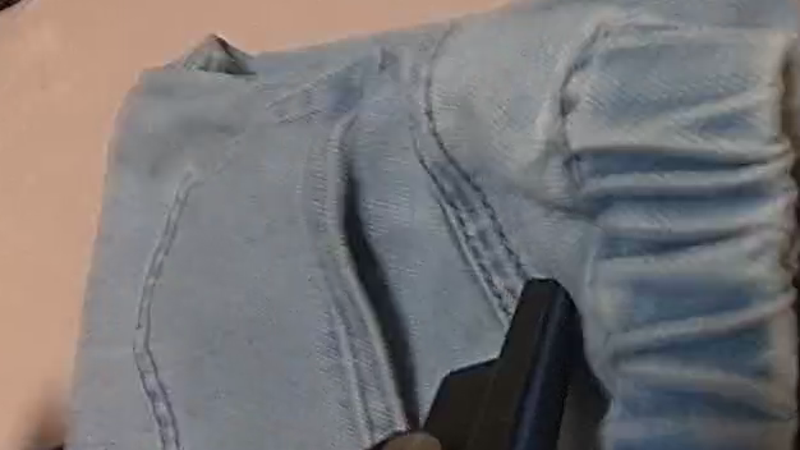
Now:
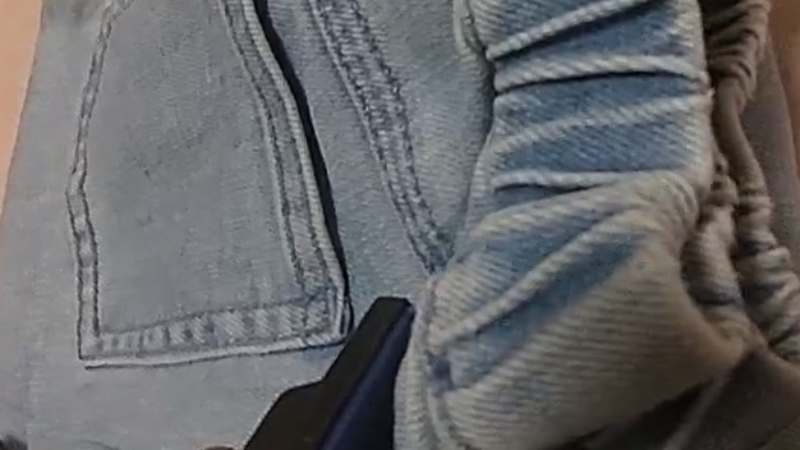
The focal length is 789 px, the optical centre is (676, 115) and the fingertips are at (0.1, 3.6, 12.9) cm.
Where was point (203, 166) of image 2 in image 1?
[285, 364]
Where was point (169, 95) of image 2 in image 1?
[249, 285]
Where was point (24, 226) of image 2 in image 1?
[99, 368]
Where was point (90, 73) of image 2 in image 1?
[164, 234]
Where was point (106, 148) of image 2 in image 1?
[181, 316]
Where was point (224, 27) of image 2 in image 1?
[306, 237]
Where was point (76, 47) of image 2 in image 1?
[150, 202]
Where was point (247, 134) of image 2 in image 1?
[326, 347]
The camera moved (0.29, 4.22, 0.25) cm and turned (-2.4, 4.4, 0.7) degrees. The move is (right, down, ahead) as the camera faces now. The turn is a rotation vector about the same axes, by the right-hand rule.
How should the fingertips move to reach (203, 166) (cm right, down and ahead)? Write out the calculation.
Same point in image 1: (285, 364)
Lens distortion: too large to triangulate
Depth by eye ≈ 13.9 cm
Right of the camera ≈ -9.6 cm
Down from the camera ≈ 1.0 cm
Offset = (right, down, depth) - fingertips = (-9.6, 1.0, 13.9) - (0.1, 3.6, 12.9) = (-9.7, -2.6, 1.0) cm
Between the fingers? no
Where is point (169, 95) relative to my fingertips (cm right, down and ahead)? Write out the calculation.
Same point in image 1: (249, 285)
Lens distortion: too large to triangulate
Depth by eye ≈ 14.7 cm
Right of the camera ≈ -11.1 cm
Down from the camera ≈ -0.4 cm
Offset = (right, down, depth) - fingertips = (-11.1, -0.4, 14.7) - (0.1, 3.6, 12.9) = (-11.2, -4.0, 1.8) cm
Between the fingers? no
